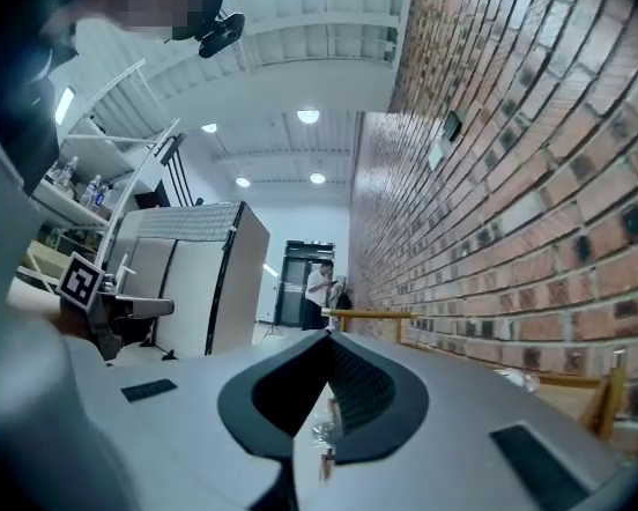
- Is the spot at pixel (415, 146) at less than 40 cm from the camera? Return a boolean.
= false
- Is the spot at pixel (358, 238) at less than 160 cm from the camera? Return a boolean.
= false
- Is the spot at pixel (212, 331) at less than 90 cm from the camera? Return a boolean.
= false
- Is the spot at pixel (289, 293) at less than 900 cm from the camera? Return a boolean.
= true
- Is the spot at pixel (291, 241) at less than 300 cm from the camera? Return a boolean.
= false
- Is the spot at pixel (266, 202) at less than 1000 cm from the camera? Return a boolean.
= true
